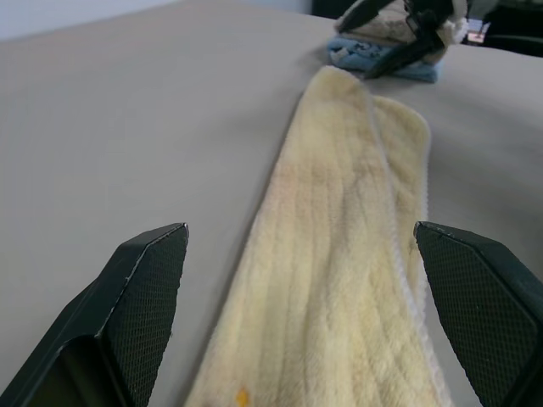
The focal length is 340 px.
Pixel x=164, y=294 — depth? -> About 82 millimetres
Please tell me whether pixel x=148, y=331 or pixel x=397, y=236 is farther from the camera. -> Pixel x=397, y=236
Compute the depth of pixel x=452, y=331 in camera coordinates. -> About 82 millimetres
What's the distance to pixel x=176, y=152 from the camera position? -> About 303 millimetres
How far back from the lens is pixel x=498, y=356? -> About 65 millimetres
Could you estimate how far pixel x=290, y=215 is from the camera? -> About 231 millimetres
